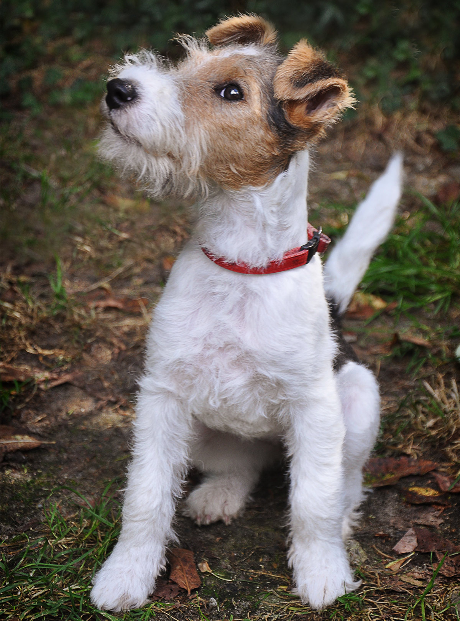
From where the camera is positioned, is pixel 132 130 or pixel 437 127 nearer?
pixel 132 130

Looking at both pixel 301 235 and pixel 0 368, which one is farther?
pixel 0 368

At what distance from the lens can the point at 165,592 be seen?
117 inches

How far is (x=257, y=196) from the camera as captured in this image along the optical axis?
273 centimetres

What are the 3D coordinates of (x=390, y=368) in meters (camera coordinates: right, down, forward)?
(1.23, 0.45, 4.57)

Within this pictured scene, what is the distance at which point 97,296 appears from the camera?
5.08 metres

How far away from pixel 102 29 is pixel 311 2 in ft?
8.53

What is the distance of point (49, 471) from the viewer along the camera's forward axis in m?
3.51

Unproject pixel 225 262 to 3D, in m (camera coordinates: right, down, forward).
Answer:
(-0.02, -0.23, 2.87)

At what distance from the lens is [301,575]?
297cm

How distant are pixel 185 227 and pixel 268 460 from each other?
2890 mm

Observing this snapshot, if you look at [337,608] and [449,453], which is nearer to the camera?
[337,608]

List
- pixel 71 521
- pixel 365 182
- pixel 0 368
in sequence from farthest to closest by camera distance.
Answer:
1. pixel 365 182
2. pixel 0 368
3. pixel 71 521

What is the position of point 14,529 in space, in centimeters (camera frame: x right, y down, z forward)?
(-114, 115, 313)

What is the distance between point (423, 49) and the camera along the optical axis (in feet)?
23.1

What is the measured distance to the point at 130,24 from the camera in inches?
289

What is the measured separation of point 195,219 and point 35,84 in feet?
17.1

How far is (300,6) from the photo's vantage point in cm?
682

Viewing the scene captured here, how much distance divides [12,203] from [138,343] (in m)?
2.13

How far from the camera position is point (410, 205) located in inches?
241

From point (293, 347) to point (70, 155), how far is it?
4.42 m

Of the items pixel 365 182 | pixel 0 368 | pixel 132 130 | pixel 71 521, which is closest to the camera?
pixel 132 130

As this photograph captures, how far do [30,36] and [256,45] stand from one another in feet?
17.5
